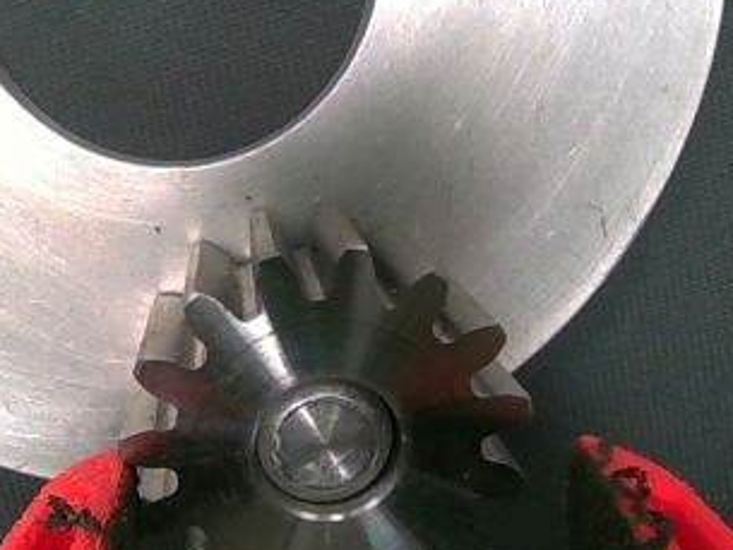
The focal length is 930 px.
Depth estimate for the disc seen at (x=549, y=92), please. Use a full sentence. The distance between the lens and the disc seen at (x=549, y=92) is 120 millimetres.
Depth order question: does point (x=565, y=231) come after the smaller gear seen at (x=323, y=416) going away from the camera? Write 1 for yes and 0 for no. 1
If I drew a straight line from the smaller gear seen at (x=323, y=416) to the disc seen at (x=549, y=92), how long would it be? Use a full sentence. The vector from the smaller gear seen at (x=323, y=416) to the disc seen at (x=549, y=92) has a length of 55 millimetres.
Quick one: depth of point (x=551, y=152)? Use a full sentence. The z-distance from the camera to point (x=551, y=152) is 122 millimetres.
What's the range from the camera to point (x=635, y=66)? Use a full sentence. In this image, the depth of point (x=635, y=66) is roughly 121 millimetres.
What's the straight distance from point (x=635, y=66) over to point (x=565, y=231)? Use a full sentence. The estimated distance from point (x=565, y=231) to point (x=635, y=66) is 23 millimetres.
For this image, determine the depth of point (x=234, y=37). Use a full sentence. Along the camera's viewing axis, point (x=234, y=37) is 117 millimetres out.
